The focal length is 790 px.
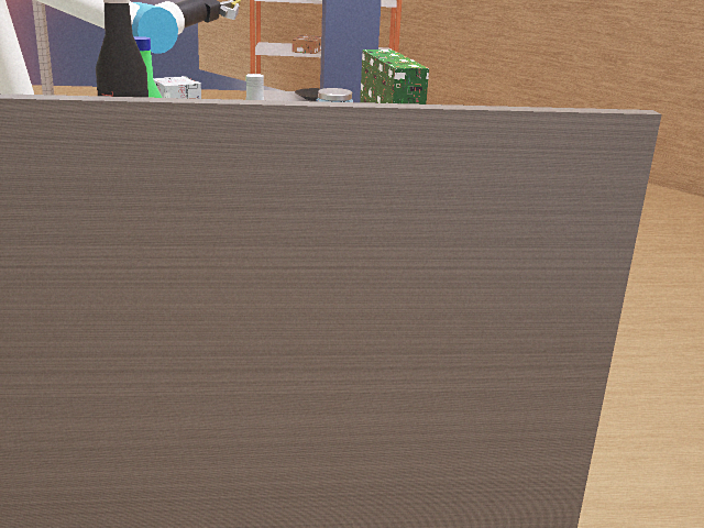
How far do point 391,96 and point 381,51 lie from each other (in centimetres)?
17.3

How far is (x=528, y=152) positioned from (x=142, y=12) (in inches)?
35.51

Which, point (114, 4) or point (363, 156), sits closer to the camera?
point (363, 156)

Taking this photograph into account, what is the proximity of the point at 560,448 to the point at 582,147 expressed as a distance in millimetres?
370

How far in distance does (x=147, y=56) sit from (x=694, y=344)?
6.695 feet

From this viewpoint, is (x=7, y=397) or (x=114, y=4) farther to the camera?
(x=114, y=4)

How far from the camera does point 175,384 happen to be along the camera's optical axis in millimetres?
855

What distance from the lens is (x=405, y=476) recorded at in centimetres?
93.5

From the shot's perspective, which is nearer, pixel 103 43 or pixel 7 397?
pixel 7 397

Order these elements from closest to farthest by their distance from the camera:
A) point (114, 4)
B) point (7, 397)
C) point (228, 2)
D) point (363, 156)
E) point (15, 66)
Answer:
point (363, 156), point (7, 397), point (114, 4), point (15, 66), point (228, 2)

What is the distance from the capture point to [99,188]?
29.90 inches

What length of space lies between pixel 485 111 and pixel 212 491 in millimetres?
528

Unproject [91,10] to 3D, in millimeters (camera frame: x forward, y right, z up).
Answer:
(1386, -459, 447)

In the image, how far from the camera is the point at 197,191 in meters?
0.770

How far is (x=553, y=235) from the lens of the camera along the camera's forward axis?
2.711 feet

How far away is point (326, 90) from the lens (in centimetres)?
170.2

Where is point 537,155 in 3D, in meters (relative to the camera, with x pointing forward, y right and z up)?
(0.789, 0.186, 0.109)

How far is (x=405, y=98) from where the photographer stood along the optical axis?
1270 mm

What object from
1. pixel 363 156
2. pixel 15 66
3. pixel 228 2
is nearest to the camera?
pixel 363 156

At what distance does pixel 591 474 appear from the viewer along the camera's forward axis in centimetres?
191.6

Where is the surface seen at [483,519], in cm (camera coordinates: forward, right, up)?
(97.4, 16.3, -31.7)

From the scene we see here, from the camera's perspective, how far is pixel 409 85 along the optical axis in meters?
1.263

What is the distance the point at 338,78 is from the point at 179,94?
150.0cm
